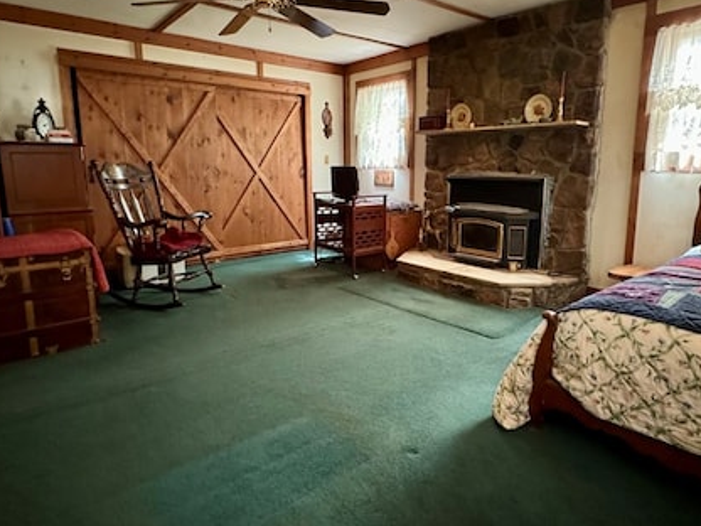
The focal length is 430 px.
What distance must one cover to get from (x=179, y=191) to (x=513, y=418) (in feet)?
14.7

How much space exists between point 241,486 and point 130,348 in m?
1.68

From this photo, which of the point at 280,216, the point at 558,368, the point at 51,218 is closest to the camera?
the point at 558,368

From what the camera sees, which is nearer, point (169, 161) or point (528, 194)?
point (528, 194)

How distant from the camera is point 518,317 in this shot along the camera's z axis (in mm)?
3416

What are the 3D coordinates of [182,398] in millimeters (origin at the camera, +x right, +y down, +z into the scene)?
(-862, 700, 2374)

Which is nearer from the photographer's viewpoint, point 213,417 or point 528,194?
point 213,417

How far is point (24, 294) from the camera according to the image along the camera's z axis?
283 cm

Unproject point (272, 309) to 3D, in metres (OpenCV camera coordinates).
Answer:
(-0.64, 0.38, 3.74)

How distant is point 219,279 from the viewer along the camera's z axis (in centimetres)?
476

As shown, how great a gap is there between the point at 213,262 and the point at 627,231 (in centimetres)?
453

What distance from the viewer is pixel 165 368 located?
107 inches

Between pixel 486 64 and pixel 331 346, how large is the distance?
3.26 metres

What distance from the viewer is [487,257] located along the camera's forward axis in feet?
13.9

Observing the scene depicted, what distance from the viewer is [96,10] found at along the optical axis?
4.11 meters

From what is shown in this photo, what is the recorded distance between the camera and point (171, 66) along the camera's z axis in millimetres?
4874

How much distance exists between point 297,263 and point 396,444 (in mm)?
3679

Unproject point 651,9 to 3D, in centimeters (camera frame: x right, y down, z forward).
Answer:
(234, -197, 311)

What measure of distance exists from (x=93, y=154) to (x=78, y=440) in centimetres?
351

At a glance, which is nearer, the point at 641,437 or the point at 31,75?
the point at 641,437

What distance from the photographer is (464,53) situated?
14.5 ft

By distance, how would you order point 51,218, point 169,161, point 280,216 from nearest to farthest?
1. point 51,218
2. point 169,161
3. point 280,216

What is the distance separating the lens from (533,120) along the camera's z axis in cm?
386
